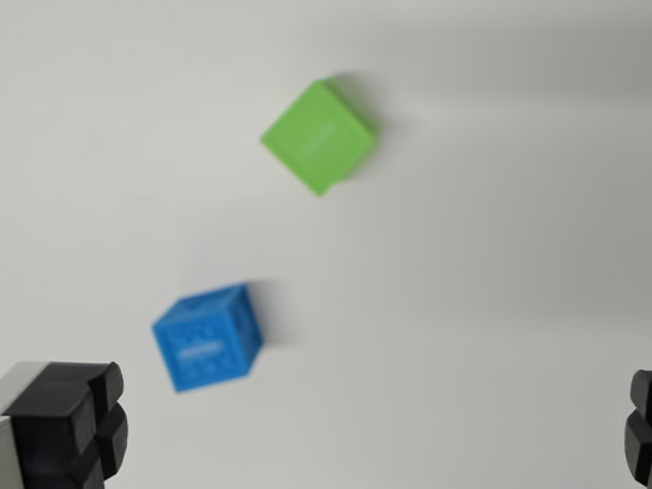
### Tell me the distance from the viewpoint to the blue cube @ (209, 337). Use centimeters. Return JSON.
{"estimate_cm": 44}

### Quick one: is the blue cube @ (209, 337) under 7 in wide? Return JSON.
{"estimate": true}

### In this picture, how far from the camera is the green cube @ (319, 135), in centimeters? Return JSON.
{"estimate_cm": 41}

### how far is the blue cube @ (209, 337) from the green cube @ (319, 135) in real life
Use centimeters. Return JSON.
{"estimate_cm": 16}

